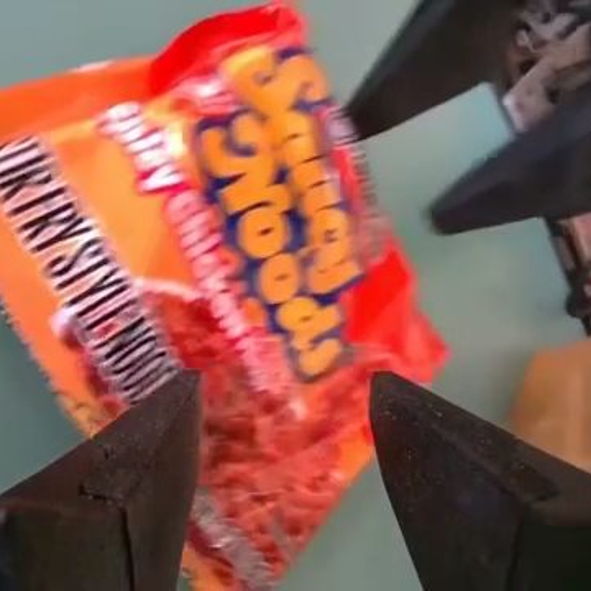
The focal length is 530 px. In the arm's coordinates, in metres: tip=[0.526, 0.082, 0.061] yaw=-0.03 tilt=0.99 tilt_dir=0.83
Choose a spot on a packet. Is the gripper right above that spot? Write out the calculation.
Packet: at (204, 279)
Where the gripper would land: (212, 405)
Offset right in the image ≈ -0.010 m
Offset up in the image ≈ 0.027 m
Image right, in the arm's axes = (cos(yaw), sin(yaw)) = (cos(-0.03), sin(-0.03)) = (1.000, -0.030)
Image up, in the arm's axes = (-sin(yaw), cos(yaw)) = (0.030, 1.000)
Move = offset right × image right + offset up × image up = -0.010 × (1.000, -0.030) + 0.027 × (0.030, 1.000) = (-0.009, 0.027) m
New position = tip + move = (0.526, 0.082) + (-0.009, 0.027) = (0.517, 0.109) m
Distance to move = √((-0.009)² + 0.027²) = 0.028 m
Lined up (within 0.02 m)? 0.028 ≥ 0.02, so no
